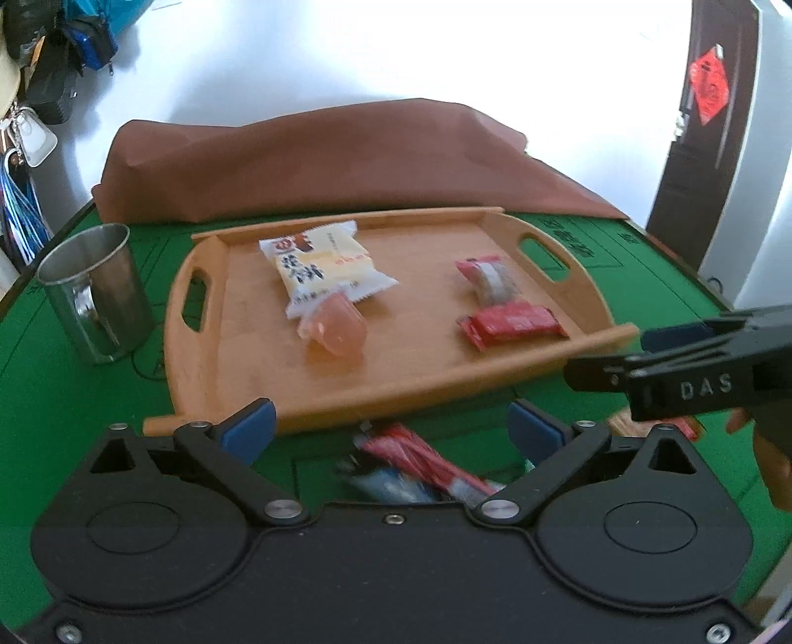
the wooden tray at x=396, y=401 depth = 216mm
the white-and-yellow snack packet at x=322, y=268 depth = 295mm
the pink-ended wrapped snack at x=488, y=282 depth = 302mm
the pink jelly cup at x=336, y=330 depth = 245mm
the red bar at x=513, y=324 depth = 271mm
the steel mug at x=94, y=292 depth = 199mm
